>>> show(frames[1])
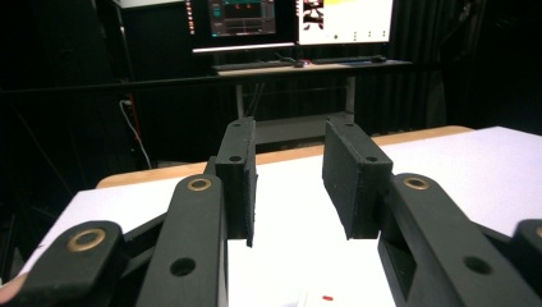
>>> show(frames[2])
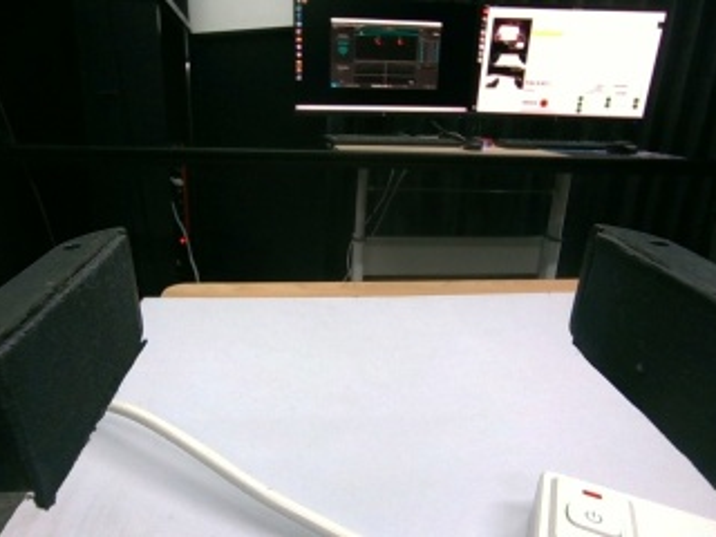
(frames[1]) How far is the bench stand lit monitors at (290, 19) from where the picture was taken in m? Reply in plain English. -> Roughly 1.7 m.
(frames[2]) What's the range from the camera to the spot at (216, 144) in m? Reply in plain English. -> Close to 2.1 m.
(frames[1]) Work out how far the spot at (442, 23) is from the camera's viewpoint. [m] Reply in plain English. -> 2.3 m, roughly.
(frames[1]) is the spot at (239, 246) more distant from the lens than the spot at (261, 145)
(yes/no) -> no
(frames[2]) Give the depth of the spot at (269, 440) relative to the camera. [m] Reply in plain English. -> Close to 0.3 m.
